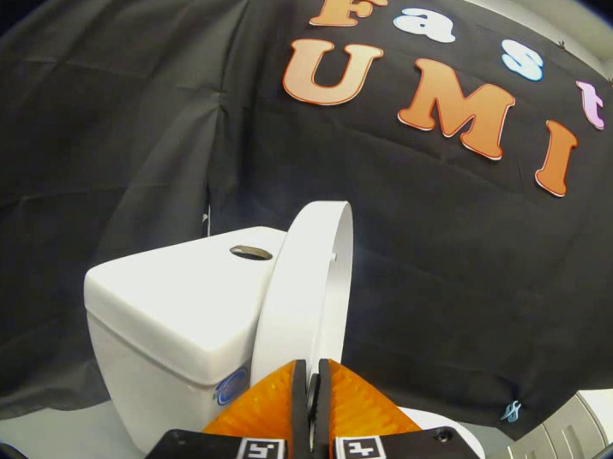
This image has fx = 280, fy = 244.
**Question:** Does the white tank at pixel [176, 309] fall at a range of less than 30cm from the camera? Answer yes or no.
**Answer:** Yes.

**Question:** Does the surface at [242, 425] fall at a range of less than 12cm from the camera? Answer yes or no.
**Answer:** Yes.

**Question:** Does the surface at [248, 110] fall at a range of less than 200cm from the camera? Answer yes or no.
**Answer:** Yes.

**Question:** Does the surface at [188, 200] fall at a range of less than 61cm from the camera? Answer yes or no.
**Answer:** No.

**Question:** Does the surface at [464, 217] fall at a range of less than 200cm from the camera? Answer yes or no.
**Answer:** Yes.

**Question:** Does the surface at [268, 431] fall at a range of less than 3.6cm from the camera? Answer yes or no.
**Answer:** No.

